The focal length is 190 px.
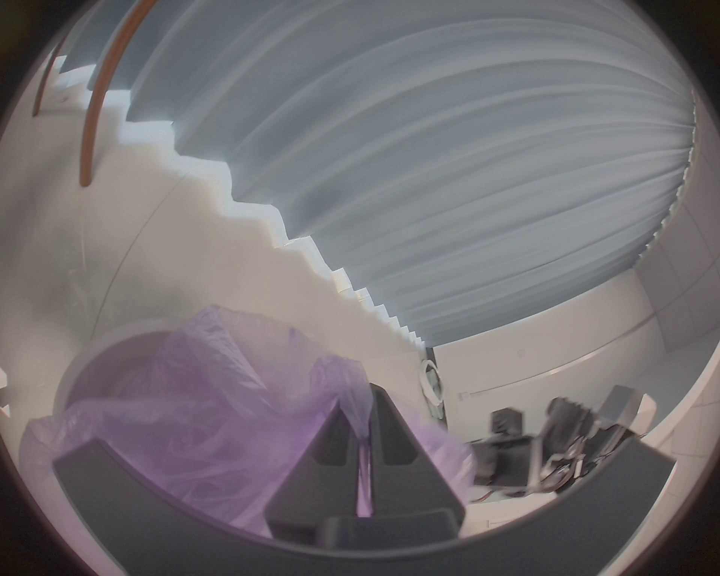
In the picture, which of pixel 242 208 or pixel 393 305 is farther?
pixel 393 305

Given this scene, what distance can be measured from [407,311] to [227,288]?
0.96 meters

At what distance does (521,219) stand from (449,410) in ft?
5.90

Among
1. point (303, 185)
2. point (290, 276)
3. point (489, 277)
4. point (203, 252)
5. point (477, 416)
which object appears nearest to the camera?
point (203, 252)

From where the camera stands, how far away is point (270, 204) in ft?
1.81

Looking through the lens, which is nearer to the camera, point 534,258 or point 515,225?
point 515,225

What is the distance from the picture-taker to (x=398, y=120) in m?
0.35

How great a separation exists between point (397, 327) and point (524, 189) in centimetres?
108.1

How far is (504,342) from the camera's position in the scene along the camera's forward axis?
152.3 centimetres

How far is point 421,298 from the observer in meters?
1.01

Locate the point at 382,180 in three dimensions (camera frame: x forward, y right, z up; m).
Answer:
(0.458, 0.059, 0.279)

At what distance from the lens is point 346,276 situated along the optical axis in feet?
2.94

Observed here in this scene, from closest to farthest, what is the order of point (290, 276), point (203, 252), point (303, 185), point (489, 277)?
point (203, 252)
point (303, 185)
point (290, 276)
point (489, 277)

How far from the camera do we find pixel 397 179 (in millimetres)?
446

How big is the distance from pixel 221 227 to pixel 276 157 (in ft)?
0.78

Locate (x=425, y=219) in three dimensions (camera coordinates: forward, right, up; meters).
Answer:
(0.585, 0.213, 0.221)

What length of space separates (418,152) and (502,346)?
1862 mm

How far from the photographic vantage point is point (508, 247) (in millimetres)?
707

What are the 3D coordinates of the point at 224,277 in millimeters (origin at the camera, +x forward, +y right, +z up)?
(431, -341, 28)

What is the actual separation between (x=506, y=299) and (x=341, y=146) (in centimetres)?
128.9

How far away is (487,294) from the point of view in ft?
3.27

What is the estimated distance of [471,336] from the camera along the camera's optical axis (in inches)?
67.17

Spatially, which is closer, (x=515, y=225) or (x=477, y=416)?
(x=515, y=225)
